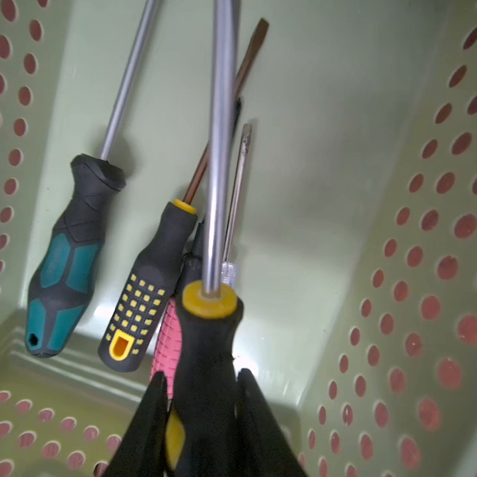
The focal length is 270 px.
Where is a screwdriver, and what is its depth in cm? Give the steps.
Position in the image: (62, 287)
Opposite edges: (37, 356), (138, 65)
Size in pixels = √((138 − 37)² + (356 − 65)²) = 308 px
Actual size ≈ 15.9 cm
Depth = focal length × actual size / size in pixels = 270 × 15.9 / 308 = 13.9 cm
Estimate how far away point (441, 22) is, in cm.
13.2
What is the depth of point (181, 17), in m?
0.142
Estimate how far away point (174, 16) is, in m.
0.142
